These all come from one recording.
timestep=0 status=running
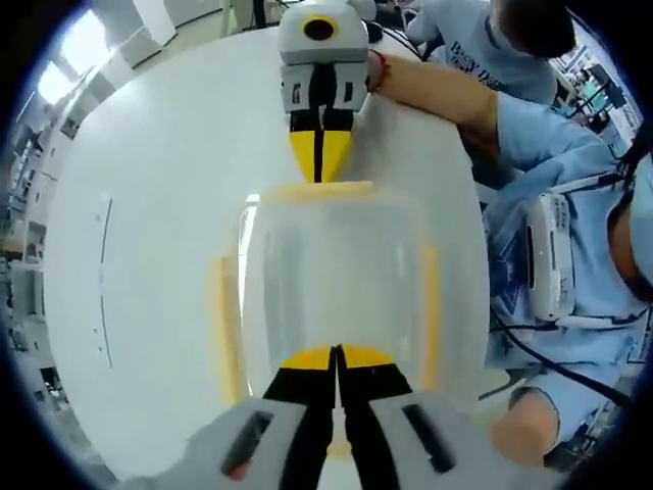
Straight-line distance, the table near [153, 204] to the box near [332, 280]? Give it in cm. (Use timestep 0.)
Roughly 25.5 cm in a straight line.
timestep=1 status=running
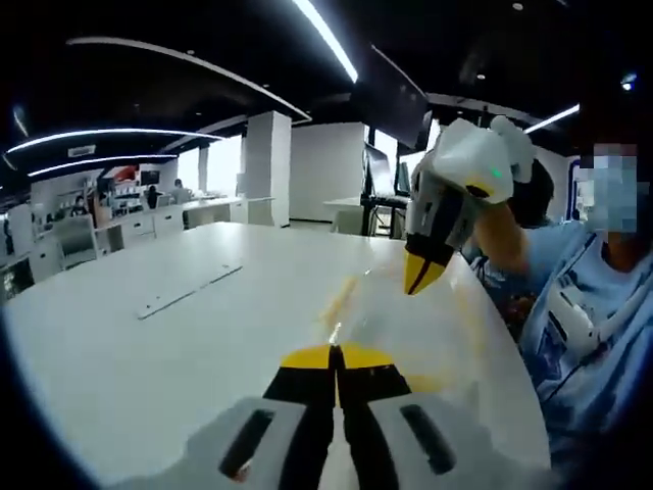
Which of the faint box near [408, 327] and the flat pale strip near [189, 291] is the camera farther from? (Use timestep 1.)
The flat pale strip is the farther one.
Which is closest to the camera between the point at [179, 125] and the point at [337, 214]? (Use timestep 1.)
The point at [337, 214] is nearer the lens.
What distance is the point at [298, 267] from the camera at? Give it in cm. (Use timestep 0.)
Depth: 20.4 cm.
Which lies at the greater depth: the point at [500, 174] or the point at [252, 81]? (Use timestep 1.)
Farther: the point at [252, 81]
